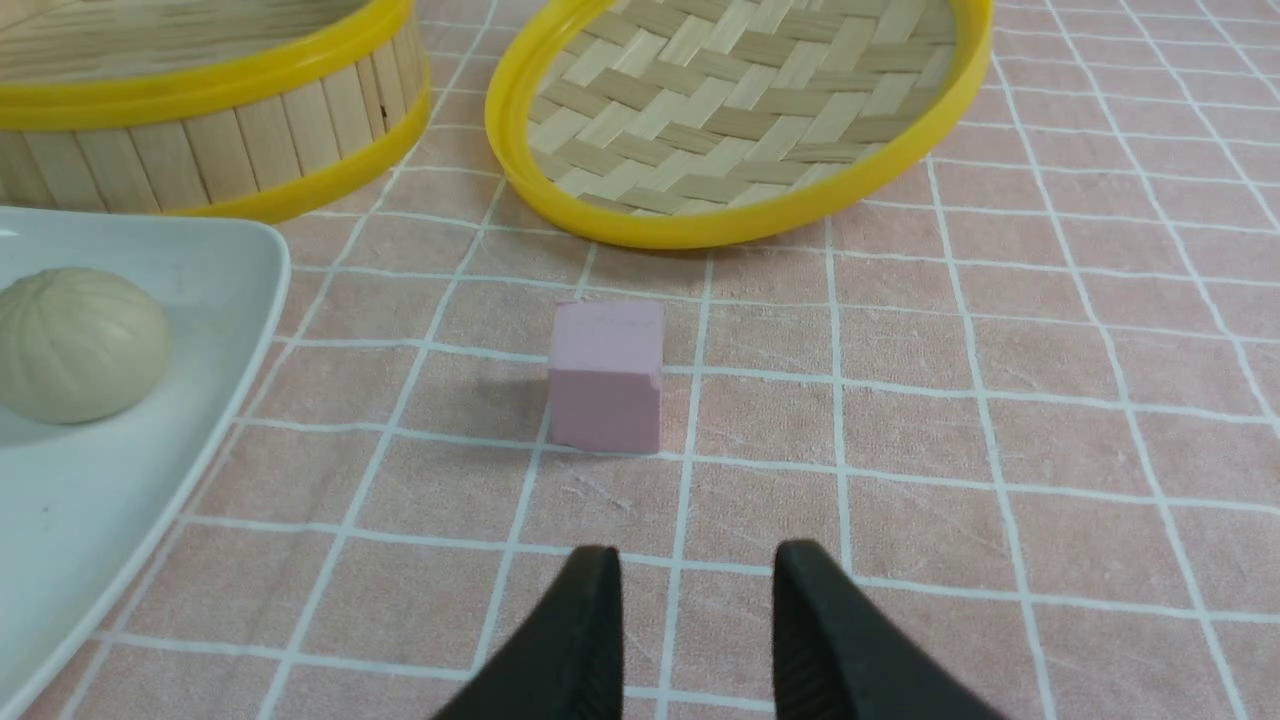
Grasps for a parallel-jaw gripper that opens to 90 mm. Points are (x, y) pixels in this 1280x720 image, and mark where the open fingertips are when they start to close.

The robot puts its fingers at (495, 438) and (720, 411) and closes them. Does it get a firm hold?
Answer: Yes

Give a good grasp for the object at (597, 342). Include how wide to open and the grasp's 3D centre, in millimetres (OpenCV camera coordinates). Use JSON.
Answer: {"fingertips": [[523, 394], [694, 399]], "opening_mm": 56, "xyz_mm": [-17, 7, 295]}

